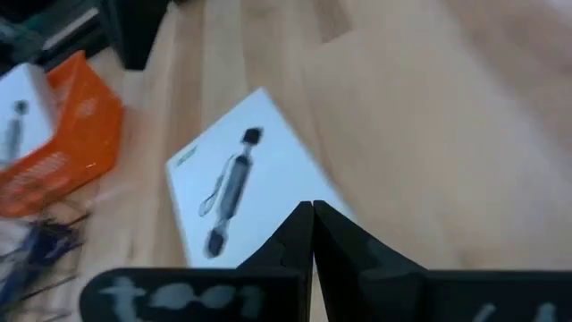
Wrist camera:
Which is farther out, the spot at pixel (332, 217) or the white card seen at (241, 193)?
The white card seen at (241, 193).
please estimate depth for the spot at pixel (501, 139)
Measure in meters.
0.12 m.
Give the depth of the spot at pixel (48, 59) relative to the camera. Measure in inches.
18 in.
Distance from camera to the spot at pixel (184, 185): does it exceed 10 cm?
Yes.
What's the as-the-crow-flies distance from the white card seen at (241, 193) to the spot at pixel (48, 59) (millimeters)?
502 mm.
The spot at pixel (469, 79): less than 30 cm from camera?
Yes.
